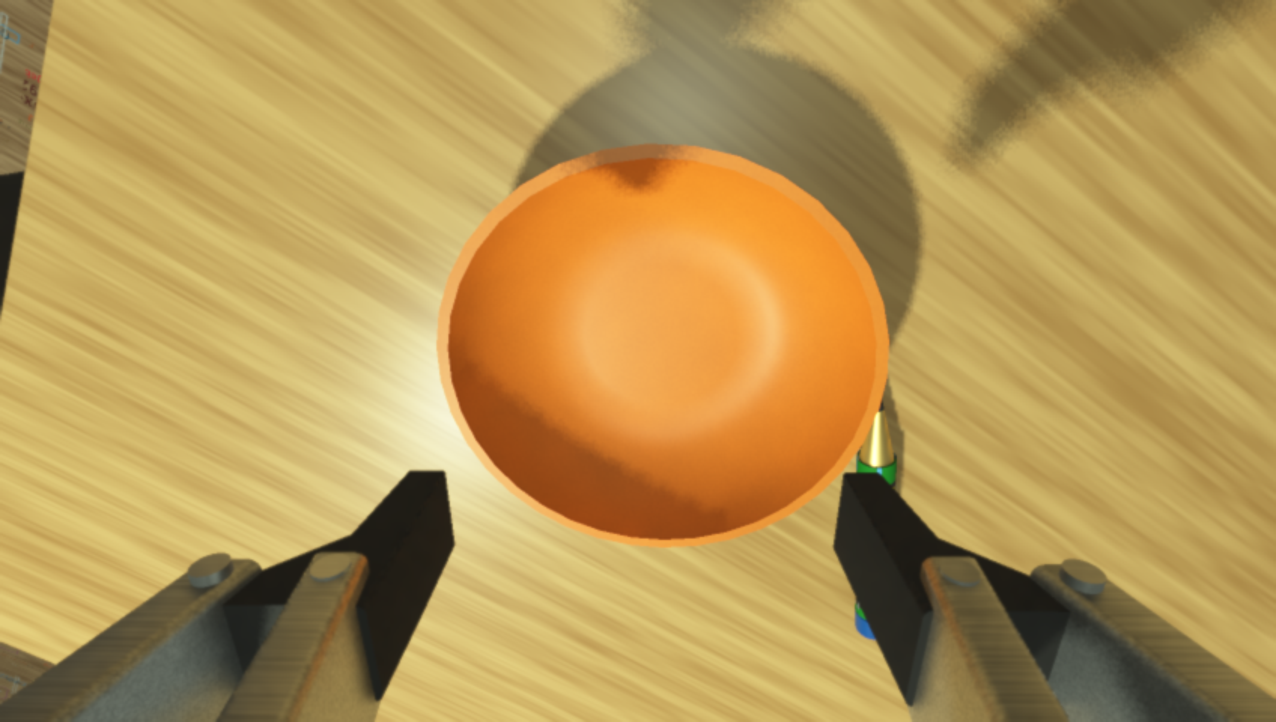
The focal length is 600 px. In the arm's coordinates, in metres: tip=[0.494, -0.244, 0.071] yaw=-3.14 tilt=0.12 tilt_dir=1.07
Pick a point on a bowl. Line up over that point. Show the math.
Bowl: at (662, 345)
Spot straight below the gripper: (660, 325)
Gap right in the picture ≈ 0.001 m
Gap up in the picture ≈ -0.006 m
Picture right, in the arm's axes = (cos(yaw), sin(yaw)) = (cos(-3.14), sin(-3.14)) = (-1.000, -0.002)
Picture up, in the arm's axes = (-sin(yaw), cos(yaw)) = (0.002, -1.000)
Move = gap right * picture right + gap up * picture up = 0.001 * (-1.000, -0.002) + (-0.006) * (0.002, -1.000) = (-0.001, 0.006) m
New position = tip + move = (0.494, -0.244) + (-0.001, 0.006) = (0.493, -0.238) m
Distance to move = sqrt((-0.001)^2 + 0.006^2) = 0.006 m
Lined up before the move (within 0.02 m)? 0.006 < 0.02, so yes
